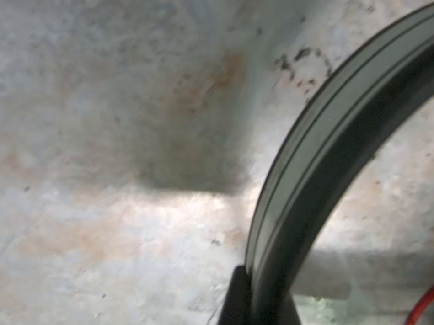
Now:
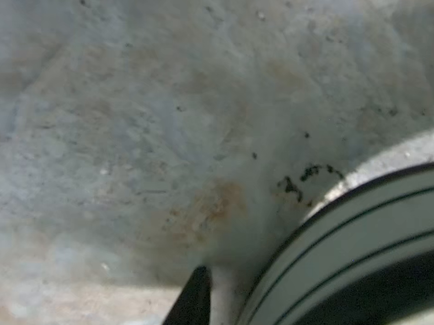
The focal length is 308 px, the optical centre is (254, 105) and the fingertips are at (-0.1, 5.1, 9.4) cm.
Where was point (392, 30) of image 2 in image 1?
out of view
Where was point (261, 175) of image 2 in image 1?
[263, 51]
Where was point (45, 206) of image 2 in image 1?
[73, 53]
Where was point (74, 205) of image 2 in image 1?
[99, 57]
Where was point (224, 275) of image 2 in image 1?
[220, 144]
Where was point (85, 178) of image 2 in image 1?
[113, 31]
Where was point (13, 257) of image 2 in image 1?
[33, 102]
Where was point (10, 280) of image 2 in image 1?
[26, 127]
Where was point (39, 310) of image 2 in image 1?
[49, 162]
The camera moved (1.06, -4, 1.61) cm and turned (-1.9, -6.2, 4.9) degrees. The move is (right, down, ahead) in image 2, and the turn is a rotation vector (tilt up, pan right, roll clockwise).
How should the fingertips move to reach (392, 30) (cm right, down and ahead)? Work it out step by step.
Same point in image 1: out of view, so can't triangulate
Depth ≈ 7.8 cm
Right of the camera = (x - centre x) * depth / focal length = (392 - 254) * 7.8 / 308 = 3.5 cm
Down from the camera = (y - centre y) * depth / focal length = (30 - 105) * 7.8 / 308 = -1.9 cm
From the fingertips = (right, down, depth) - fingertips = (3.5, -1.9, 7.8) - (-0.1, 5.1, 9.4) = (3.6, -7.0, -1.6) cm
Would closing now pinch that exact spot? no
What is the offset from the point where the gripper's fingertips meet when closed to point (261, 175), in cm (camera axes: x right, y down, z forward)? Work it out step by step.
Same point in image 1: (263, 51)
Lens distortion: small
Corrected for the turn = (263, 51) rotated by (1.9, 6.2, -4.9) degrees = (292, 38)
Shift in y = 38 - 175 = -137 px
Pixels from centre = 38 - 105 = -67 px
Depth = (focal length * move down - pixels from centre * move ahead) / shift = (308 * (-4) - (-67) * 1.61) / (-137) = (-1232 - (-107.87)) / (-137) = -1124.13 / (-137) = 8.2 cm
Right of the camera ≈ 0.2 cm
Down from the camera ≈ 1.7 cm
From the fingertips = (right, down, depth) - fingertips = (0.2, 1.7, 8.2) - (-0.1, 5.1, 9.4) = (0.3, -3.4, -1.2) cm
Would closing now pinch that exact spot? no
